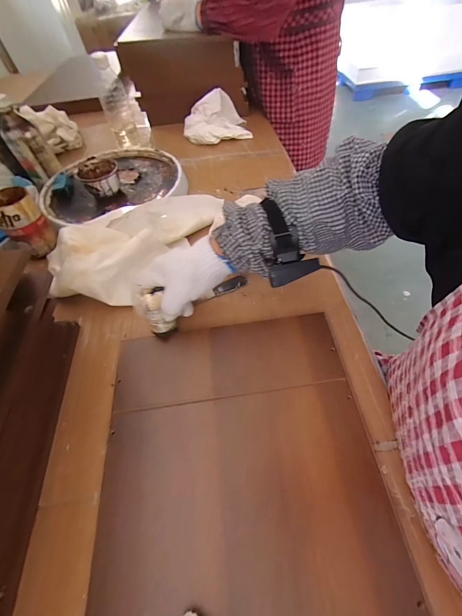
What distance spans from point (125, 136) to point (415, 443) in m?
0.851

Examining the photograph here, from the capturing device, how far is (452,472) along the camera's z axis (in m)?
0.173

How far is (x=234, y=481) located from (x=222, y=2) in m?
0.921

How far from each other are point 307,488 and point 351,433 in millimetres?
76

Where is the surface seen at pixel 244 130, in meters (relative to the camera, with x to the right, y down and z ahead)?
(0.038, -0.498, 0.776)

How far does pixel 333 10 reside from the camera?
709 mm

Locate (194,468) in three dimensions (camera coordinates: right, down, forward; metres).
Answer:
(-0.040, 0.178, 0.332)

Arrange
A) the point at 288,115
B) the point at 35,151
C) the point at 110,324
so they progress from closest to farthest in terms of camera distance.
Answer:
1. the point at 110,324
2. the point at 35,151
3. the point at 288,115

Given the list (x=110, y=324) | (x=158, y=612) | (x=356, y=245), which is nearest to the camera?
(x=158, y=612)

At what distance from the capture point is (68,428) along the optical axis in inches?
14.91

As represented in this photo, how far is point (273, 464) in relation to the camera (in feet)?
1.068

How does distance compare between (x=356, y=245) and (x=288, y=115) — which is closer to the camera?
(x=356, y=245)

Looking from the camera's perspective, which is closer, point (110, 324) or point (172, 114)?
point (110, 324)

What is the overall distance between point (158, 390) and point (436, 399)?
0.299m

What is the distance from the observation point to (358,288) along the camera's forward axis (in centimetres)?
148.5

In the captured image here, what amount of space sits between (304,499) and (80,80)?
1754 mm

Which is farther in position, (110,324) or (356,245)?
(110,324)

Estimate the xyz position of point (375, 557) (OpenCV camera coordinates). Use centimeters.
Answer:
(13.5, 23.1, 27.4)

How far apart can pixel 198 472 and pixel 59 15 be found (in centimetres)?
248.6

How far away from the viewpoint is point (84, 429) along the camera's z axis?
376 millimetres

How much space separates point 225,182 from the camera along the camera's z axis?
0.634 metres

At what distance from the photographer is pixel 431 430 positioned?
0.651 ft

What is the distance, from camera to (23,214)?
48.0cm
